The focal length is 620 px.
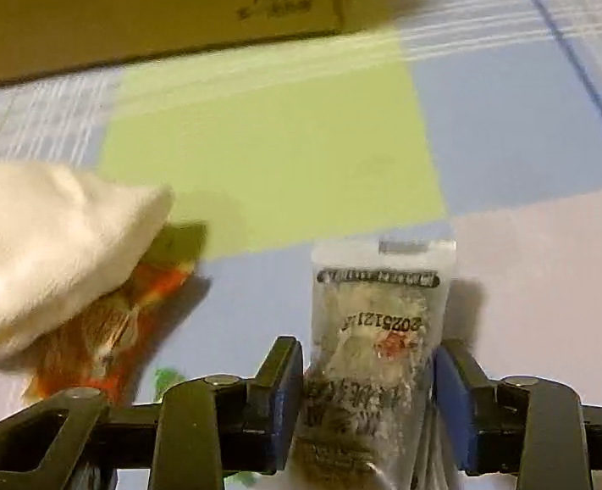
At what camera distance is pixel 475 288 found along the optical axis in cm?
20.3

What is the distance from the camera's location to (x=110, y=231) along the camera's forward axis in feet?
0.65

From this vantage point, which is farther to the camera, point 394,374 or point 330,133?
point 330,133

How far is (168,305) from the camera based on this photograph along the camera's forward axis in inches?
8.97

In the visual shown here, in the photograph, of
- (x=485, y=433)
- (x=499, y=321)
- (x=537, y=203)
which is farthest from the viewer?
(x=537, y=203)

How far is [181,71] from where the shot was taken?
0.32m

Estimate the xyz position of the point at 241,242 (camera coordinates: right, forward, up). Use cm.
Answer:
(-2.2, 23.8, 0.1)

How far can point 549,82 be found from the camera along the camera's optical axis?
0.26 m

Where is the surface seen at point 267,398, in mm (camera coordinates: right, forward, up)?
(-6, 105, -26)

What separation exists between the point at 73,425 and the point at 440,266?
0.301 feet

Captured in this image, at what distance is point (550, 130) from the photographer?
0.783 ft

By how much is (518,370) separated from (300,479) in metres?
0.08

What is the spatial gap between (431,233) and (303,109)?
9.2cm

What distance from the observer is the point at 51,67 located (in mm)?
340

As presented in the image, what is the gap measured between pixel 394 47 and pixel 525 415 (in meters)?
0.23

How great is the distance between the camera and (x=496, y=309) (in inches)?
7.73

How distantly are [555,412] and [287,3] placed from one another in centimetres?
25.8

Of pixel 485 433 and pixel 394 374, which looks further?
pixel 394 374

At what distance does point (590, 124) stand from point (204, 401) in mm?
208

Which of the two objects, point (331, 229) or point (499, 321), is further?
point (331, 229)

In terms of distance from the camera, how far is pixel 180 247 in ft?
0.80

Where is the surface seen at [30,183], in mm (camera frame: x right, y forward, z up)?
(-99, 214, 21)

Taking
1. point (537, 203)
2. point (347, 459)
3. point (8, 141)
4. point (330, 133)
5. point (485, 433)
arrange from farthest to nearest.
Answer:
point (8, 141)
point (330, 133)
point (537, 203)
point (347, 459)
point (485, 433)
